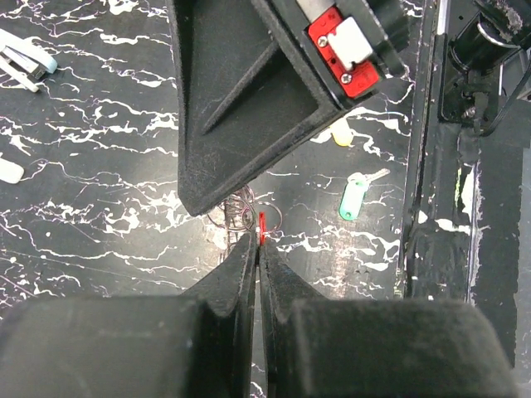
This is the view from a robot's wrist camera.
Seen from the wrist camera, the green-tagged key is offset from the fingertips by 118 mm right.
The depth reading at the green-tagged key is 387 mm.
